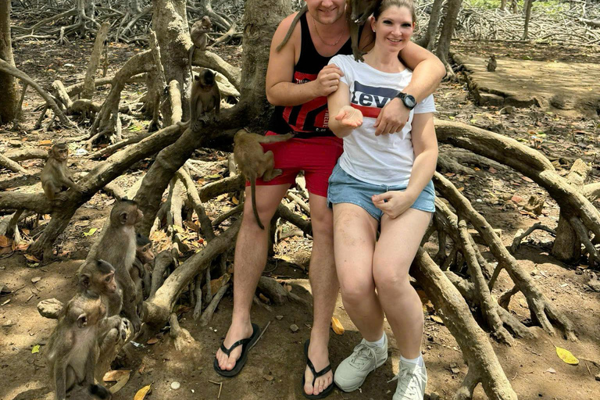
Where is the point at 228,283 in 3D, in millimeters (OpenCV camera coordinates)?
(-512, 601, 3609)

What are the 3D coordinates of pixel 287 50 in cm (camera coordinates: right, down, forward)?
(-7, -85, 287)

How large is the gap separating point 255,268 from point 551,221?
322 cm

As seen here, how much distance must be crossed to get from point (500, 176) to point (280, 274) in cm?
311

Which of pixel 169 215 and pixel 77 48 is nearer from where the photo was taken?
pixel 169 215

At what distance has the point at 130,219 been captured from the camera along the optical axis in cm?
324

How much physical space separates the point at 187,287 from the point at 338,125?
1.78 metres

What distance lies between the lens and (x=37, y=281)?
3.84 metres

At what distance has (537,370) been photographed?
309cm

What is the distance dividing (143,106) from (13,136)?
1931mm

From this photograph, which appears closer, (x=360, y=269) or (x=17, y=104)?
(x=360, y=269)

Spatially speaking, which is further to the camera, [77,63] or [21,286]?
[77,63]

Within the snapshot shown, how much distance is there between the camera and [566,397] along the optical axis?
2879mm

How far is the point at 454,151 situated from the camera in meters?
6.09

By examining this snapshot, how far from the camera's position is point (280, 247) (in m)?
4.48

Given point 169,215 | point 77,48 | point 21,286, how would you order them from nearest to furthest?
1. point 21,286
2. point 169,215
3. point 77,48

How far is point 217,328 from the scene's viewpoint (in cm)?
333

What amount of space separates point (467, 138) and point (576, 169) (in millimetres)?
1153

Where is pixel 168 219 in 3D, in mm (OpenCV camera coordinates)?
(-1179, 171, 4516)

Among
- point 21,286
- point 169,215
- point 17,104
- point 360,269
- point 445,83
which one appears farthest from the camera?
point 445,83

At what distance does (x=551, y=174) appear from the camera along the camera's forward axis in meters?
3.81

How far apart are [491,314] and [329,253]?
1.28 metres

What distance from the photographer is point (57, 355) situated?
2336mm
